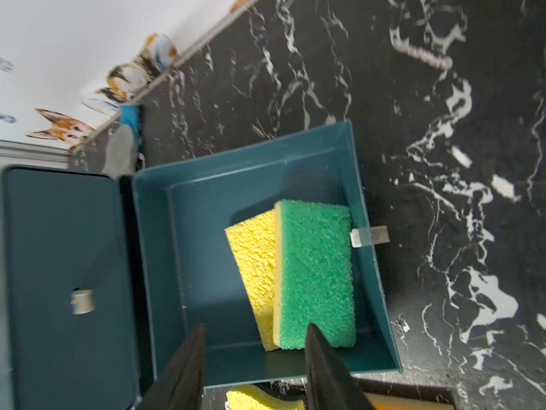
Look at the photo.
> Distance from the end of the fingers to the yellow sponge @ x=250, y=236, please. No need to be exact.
approx. 0.14 m
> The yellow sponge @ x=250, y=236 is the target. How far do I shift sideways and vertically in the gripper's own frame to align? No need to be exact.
0.01 m left / 0.05 m down
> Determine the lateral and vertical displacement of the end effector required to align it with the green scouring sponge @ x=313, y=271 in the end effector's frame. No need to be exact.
0.05 m right / 0.06 m down
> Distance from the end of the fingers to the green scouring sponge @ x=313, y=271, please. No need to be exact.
approx. 0.13 m
